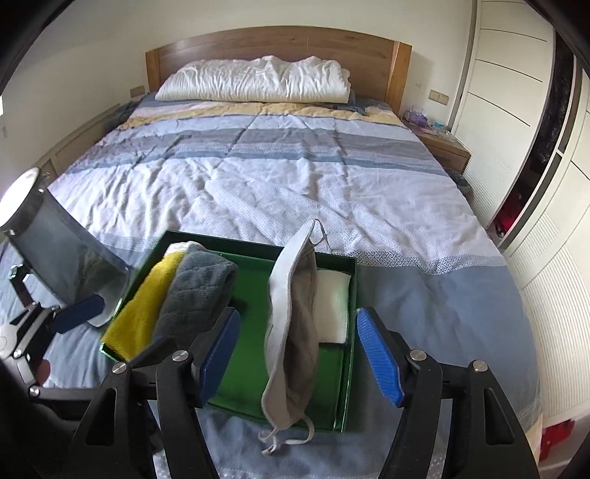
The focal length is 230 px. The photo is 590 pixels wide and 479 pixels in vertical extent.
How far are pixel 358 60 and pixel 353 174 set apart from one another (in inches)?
45.16

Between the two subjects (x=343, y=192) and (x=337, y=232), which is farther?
(x=343, y=192)

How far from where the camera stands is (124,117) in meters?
1.122

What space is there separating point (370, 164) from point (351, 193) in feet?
0.539

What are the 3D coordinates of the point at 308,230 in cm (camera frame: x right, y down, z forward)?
(1.3, -2.8, 28.3)

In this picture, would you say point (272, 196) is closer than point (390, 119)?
Yes

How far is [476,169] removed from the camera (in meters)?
1.055

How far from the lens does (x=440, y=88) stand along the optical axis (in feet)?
3.551

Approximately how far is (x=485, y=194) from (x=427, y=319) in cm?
128.2

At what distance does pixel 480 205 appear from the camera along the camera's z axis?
1.057 meters

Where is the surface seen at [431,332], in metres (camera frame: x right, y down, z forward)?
(0.184, 0.110, 0.259)

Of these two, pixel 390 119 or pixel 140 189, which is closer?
pixel 140 189

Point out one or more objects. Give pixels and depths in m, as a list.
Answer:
- white folded cloth (334, 306): 0.268 m
- rolled yellow towel (140, 310): 0.228 m
- striped duvet (280, 184): 0.458 m
- white pillow (258, 81): 0.850 m
- grey quilted cloth (195, 291): 0.233 m
- green tray (254, 383): 0.222 m

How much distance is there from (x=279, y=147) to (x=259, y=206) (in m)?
0.285

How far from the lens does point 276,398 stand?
0.537 ft

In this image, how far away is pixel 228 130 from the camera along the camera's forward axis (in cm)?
70.5

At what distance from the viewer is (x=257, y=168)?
506 millimetres

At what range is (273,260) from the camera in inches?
13.02
